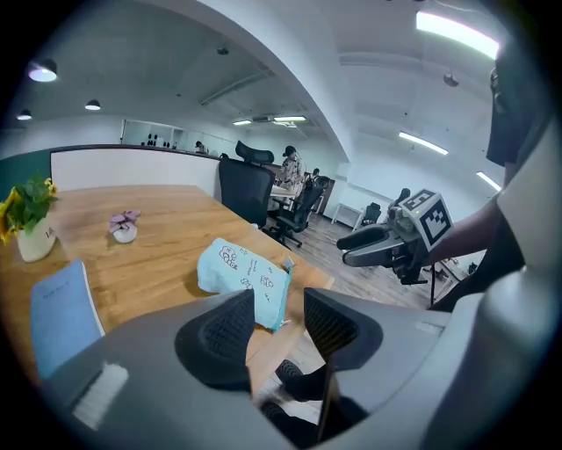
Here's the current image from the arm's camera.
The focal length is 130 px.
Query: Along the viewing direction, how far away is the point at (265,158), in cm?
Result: 108 centimeters
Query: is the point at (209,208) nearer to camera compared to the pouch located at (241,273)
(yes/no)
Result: no
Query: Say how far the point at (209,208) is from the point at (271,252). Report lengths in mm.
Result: 365 millimeters
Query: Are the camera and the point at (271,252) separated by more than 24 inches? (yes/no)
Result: no
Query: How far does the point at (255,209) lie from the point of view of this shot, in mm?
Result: 1182 millimeters
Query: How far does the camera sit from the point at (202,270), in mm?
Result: 189 millimeters
